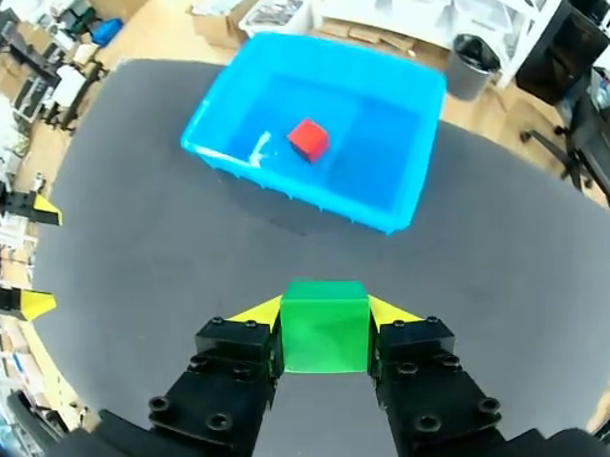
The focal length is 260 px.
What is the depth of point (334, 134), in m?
0.29
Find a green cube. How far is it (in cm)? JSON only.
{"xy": [324, 314], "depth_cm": 9.3}
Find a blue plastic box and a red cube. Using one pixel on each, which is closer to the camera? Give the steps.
Blue plastic box: at (377, 101), depth ≈ 29.4 cm
Red cube: at (308, 138), depth ≈ 25.2 cm
Compare the depths: 25.2 < 29.4
Answer: red cube
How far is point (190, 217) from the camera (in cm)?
27.3
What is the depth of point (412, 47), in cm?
119.9
